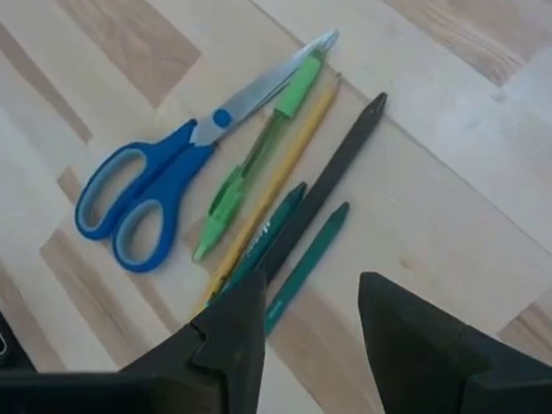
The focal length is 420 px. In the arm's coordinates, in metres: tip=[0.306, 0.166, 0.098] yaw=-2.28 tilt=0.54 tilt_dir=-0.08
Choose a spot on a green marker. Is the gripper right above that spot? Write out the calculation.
Green marker: at (237, 185)
Spot straight below the gripper: (369, 267)
Offset right in the picture ≈ -0.074 m
Offset up in the picture ≈ 0.045 m
Picture right, in the arm's axes = (cos(yaw), sin(yaw)) = (cos(-2.28), sin(-2.28)) = (-0.651, -0.759)
Picture up, in the arm's axes = (-sin(yaw), cos(yaw)) = (0.759, -0.651)
Move = offset right × picture right + offset up × picture up = -0.074 × (-0.651, -0.759) + 0.045 × (0.759, -0.651) = (0.082, 0.027) m
New position = tip + move = (0.306, 0.166) + (0.082, 0.027) = (0.388, 0.193) m
Distance to move = √(0.082² + 0.027²) = 0.086 m
Lined up (within 0.02 m)? 0.086 ≥ 0.02, so no
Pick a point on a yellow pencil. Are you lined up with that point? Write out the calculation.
Yellow pencil: at (319, 109)
Spot straight below the gripper: (369, 267)
Offset right in the picture ≈ -0.026 m
Offset up in the picture ≈ 0.086 m
Picture right, in the arm's axes = (cos(yaw), sin(yaw)) = (cos(-2.28), sin(-2.28)) = (-0.651, -0.759)
Picture up, in the arm's axes = (-sin(yaw), cos(yaw)) = (0.759, -0.651)
Move = offset right × picture right + offset up × picture up = -0.026 × (-0.651, -0.759) + 0.086 × (0.759, -0.651) = (0.082, -0.036) m
New position = tip + move = (0.306, 0.166) + (0.082, -0.036) = (0.388, 0.130) m
Distance to move = √(0.082² + (-0.036)²) = 0.090 m
Lined up (within 0.02 m)? 0.090 ≥ 0.02, so no
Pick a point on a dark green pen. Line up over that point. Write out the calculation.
Dark green pen: at (333, 224)
Spot straight below the gripper: (369, 267)
Offset right in the picture ≈ -0.019 m
Offset up in the picture ≈ 0.022 m
Picture right, in the arm's axes = (cos(yaw), sin(yaw)) = (cos(-2.28), sin(-2.28)) = (-0.651, -0.759)
Picture up, in the arm's axes = (-sin(yaw), cos(yaw)) = (0.759, -0.651)
Move = offset right × picture right + offset up × picture up = -0.019 × (-0.651, -0.759) + 0.022 × (0.759, -0.651) = (0.029, 0.000) m
New position = tip + move = (0.306, 0.166) + (0.029, 0.000) = (0.335, 0.166) m
Distance to move = √(0.029² + 0.000²) = 0.029 m
Lined up to begin with (within 0.02 m)? 0.029 ≥ 0.02, so no
